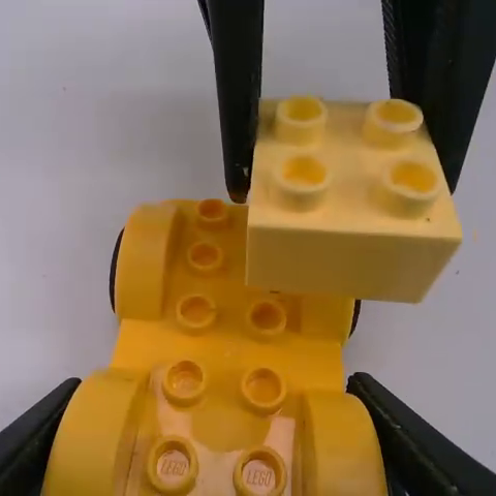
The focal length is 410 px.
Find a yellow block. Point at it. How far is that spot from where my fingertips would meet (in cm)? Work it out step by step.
Where the fingertips would meet: pixel (218, 398), depth ≈ 9.5 cm
Yellow block: pixel (353, 217), depth ≈ 6.3 cm
Ahead = object depth - fingertip depth = 6.3 - 9.5 = -3.2 cm
Right of the fingertips ≈ 2.1 cm
Down from the fingertips ≈ -4.0 cm
Total distance = √(ahead² + right² + down²) = √((-3.2)² + 2.1² + (-4.0)²) = 5.5 cm
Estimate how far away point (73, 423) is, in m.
0.069
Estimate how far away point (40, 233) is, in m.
0.138
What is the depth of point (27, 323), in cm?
11.6
